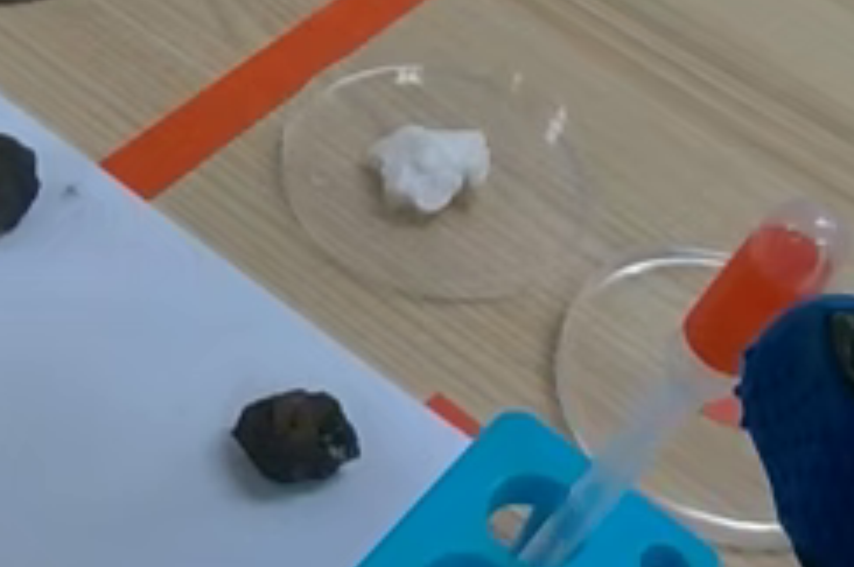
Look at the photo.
**Question:** The dark rock @ x=299, y=439: how wide?
**Answer:** 2.4 centimeters.

**Question:** I'd like the distance from the camera to the dark rock @ x=299, y=439.
**Answer:** 31.9 centimeters.

